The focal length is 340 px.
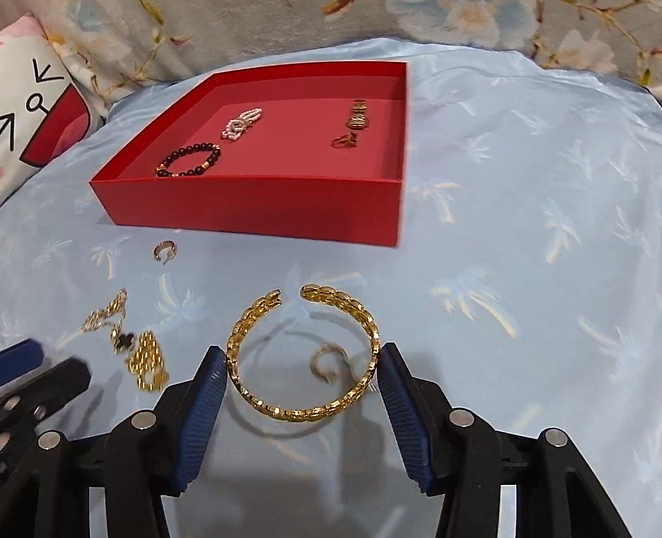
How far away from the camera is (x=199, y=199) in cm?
20.9

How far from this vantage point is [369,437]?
13.5 centimetres

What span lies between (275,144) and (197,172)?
0.261ft

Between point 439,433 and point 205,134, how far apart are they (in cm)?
37.3

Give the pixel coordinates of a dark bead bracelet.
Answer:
[189, 161]

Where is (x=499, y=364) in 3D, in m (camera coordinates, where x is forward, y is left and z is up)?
(0.151, -0.085, -0.047)

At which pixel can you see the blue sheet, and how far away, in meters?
(547, 340), 0.154 meters

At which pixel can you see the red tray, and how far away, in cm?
(257, 206), 20.5 cm

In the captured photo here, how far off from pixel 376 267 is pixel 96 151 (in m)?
0.427

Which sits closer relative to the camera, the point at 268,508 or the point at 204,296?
the point at 268,508

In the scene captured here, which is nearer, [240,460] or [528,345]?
[240,460]

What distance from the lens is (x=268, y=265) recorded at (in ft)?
0.681

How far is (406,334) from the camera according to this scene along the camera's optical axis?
0.552 feet

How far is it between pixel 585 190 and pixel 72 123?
0.748 m

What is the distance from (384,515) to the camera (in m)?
0.111

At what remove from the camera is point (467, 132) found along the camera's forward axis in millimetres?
292

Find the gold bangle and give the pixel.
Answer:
(301, 351)

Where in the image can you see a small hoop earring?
(329, 362)

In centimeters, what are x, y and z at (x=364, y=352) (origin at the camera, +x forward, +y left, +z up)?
(16.4, -1.7, -4.1)

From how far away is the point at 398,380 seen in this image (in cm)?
9.8

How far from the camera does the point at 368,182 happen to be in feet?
0.575

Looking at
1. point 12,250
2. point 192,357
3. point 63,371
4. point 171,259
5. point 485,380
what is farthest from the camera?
point 12,250
